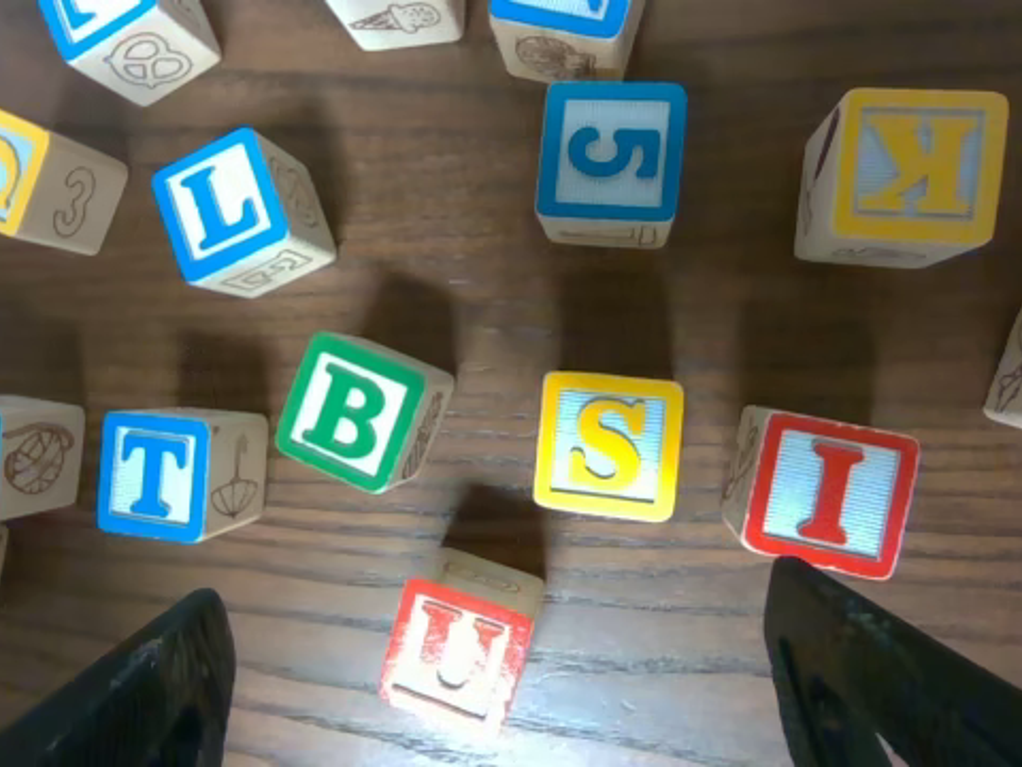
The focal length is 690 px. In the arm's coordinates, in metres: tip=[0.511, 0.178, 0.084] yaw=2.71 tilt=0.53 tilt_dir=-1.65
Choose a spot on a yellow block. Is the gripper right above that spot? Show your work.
Yellow block: pixel (607, 450)
Where the gripper would land: (543, 534)
Gap right in the picture ≈ 0.017 m
Gap up in the picture ≈ 0.023 m
Picture right, in the arm's axes = (cos(yaw), sin(yaw)) = (cos(2.71), sin(2.71)) = (-0.908, 0.418)
Picture up, in the arm's axes = (-sin(yaw), cos(yaw)) = (-0.418, -0.908)
Move = gap right × picture right + gap up × picture up = 0.017 × (-0.908, 0.418) + 0.023 × (-0.418, -0.908) = (-0.025, -0.014) m
Goal = tip + move = (0.511, 0.178) + (-0.025, -0.014) = (0.486, 0.164) m
Length of the move = √((-0.025)² + (-0.014)²) = 0.029 m
Lined up (within 0.02 m)? 0.029 ≥ 0.02, so no
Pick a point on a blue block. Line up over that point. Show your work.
Blue block: pixel (154, 444)
Where the gripper would land: (543, 534)
Gap right in the picture ≈ -0.093 m
Gap up in the picture ≈ 0.023 m
Picture right, in the arm's axes = (cos(yaw), sin(yaw)) = (cos(2.71), sin(2.71)) = (-0.908, 0.418)
Picture up, in the arm's axes = (-sin(yaw), cos(yaw)) = (-0.418, -0.908)
Move = gap right × picture right + gap up × picture up = -0.093 × (-0.908, 0.418) + 0.023 × (-0.418, -0.908) = (0.075, -0.060) m
Goal = tip + move = (0.511, 0.178) + (0.075, -0.060) = (0.586, 0.118) m
Length of the move = √(0.075² + (-0.060)²) = 0.096 m
Lined up to begin with (within 0.02 m)? 0.096 ≥ 0.02, so no
